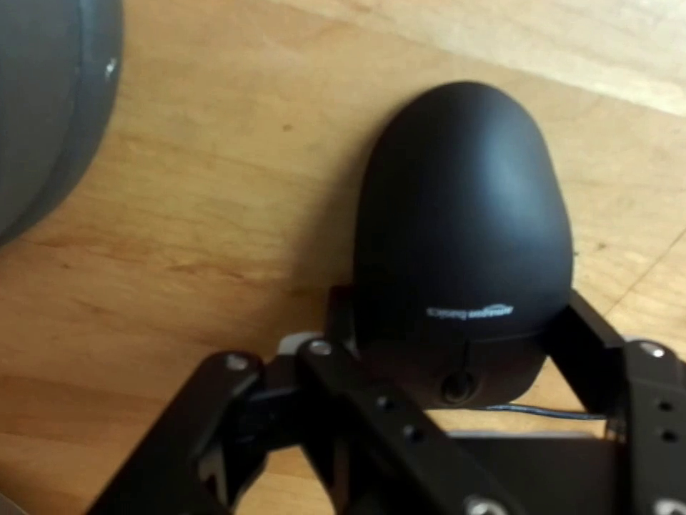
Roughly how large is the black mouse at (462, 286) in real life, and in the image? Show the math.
Physical size ≈ 9.2 cm
Endpoints: (460, 404), (467, 82)
Size in the image = sqrt((467 - 460)^2 + (404 - 82)^2) = 322 px
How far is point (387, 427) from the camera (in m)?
0.088
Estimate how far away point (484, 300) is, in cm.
13.0
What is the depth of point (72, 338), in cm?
18.0
